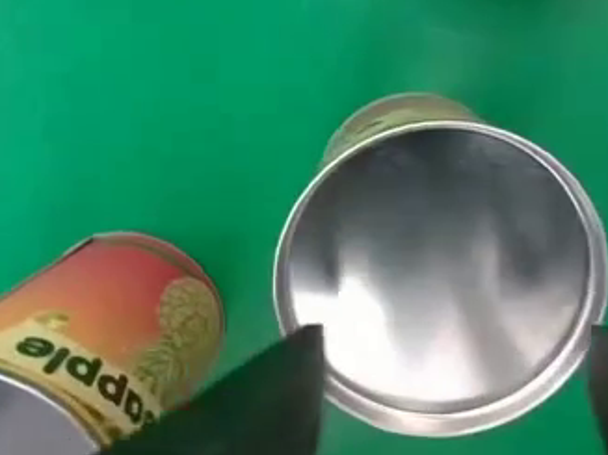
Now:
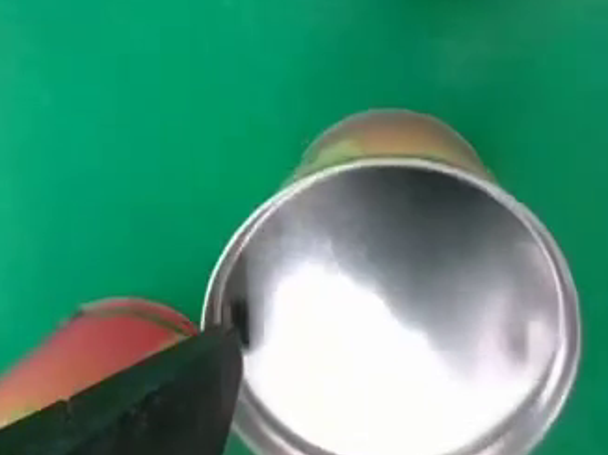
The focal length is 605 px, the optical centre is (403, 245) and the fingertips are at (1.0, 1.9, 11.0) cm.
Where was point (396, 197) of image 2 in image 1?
[450, 154]
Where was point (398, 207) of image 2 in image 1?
[451, 163]
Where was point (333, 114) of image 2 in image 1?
[370, 87]
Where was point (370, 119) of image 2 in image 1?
[408, 96]
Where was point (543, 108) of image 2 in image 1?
[564, 112]
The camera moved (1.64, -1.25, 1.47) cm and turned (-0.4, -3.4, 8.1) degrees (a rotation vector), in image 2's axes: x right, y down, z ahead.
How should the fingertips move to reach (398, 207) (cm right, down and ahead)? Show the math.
In image 1: (451, 163)
Lens distortion: small
Corrected for the turn = (451, 163) rotated by (0.4, 3.4, -8.1) degrees = (475, 150)
Shift in x = 475 - 398 = 77 px
Pixels from centre = 475 - 403 = 72 px
Depth = (focal length * move right - pixels from centre * move ahead) / shift = (605 * 1.64 - 72 * 1.47) / 77 = (992.2 - 105.84) / 77 = 886.36 / 77 = 11.5 cm
Right of the camera = (x - centre x) * depth / focal length = (398 - 403) * 11.5 / 605 = -0.1 cm
Down from the camera = (y - centre y) * depth / focal length = (207 - 245) * 11.5 / 605 = -0.7 cm
From the fingertips = (right, down, depth) - fingertips = (-0.1, -0.7, 11.5) - (1.0, 1.9, 11.0) = (-1.1, -2.6, 0.5) cm
Between the fingers? no
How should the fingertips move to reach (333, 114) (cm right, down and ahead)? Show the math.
In image 1: (370, 87)
Lens distortion: small
Corrected for the turn = (370, 87) rotated by (0.4, 3.4, -8.1) degrees = (384, 87)
Shift in x = 384 - 333 = 51 px
Pixels from centre = 384 - 403 = -19 px
Depth = (focal length * move right - pixels from centre * move ahead) / shift = (605 * 1.64 - (-19) * 1.47) / 51 = (992.2 - (-27.93)) / 51 = 1020.13 / 51 = 20.0 cm
Right of the camera = (x - centre x) * depth / focal length = (333 - 403) * 20.0 / 605 = -2.3 cm
Down from the camera = (y - centre y) * depth / focal length = (114 - 245) * 20.0 / 605 = -4.3 cm
From the fingertips = (right, down, depth) - fingertips = (-2.3, -4.3, 20.0) - (1.0, 1.9, 11.0) = (-3.3, -6.2, 9.0) cm
Between the fingers? no
